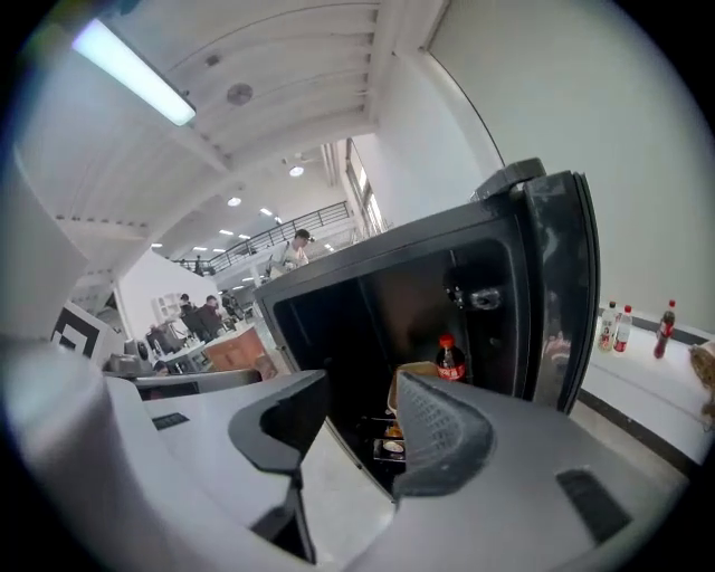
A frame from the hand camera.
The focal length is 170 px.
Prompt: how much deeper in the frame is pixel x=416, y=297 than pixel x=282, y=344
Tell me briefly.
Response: That's about 0.214 m.

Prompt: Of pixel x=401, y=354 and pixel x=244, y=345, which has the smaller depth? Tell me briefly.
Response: Pixel x=401, y=354 is the nearer one.

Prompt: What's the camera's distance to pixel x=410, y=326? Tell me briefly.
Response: 0.534 m.

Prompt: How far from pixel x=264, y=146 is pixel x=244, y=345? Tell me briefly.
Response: Roughly 2.722 m.

